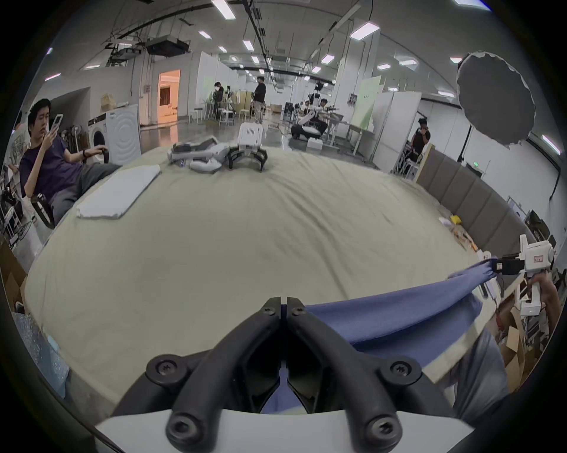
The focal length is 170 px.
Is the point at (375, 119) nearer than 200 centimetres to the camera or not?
no
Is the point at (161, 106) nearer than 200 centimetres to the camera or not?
no
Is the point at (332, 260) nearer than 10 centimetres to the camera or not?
no
